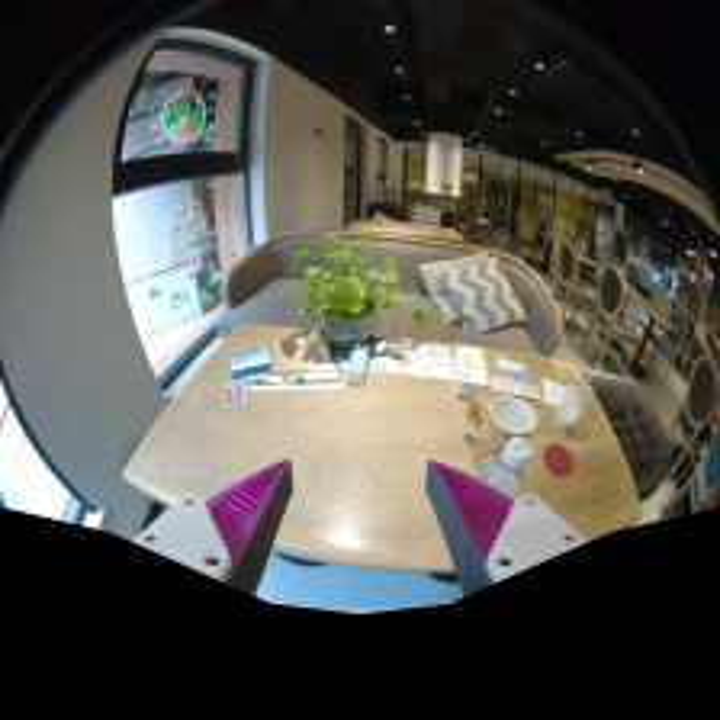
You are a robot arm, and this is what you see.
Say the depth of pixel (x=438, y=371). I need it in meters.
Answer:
Roughly 0.72 metres
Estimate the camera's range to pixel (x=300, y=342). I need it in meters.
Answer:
Roughly 0.74 metres
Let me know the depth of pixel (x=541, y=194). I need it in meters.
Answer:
Roughly 4.35 metres
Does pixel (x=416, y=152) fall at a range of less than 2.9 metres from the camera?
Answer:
No
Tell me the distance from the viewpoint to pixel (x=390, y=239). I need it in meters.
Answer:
Roughly 1.59 metres
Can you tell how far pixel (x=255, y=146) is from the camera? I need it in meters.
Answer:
Roughly 1.40 metres
